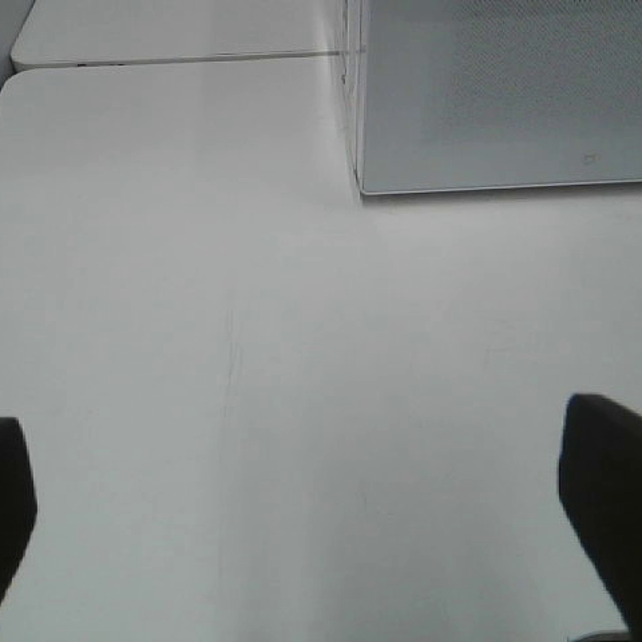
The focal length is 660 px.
**Please tell me the depth of the white box-shaped microwave oven as seen from the camera. Use cm. A rough figure will do. Number only.**
46

**Looking at the image, is the white box-shaped microwave oven situated on the gripper's left or right?**
right

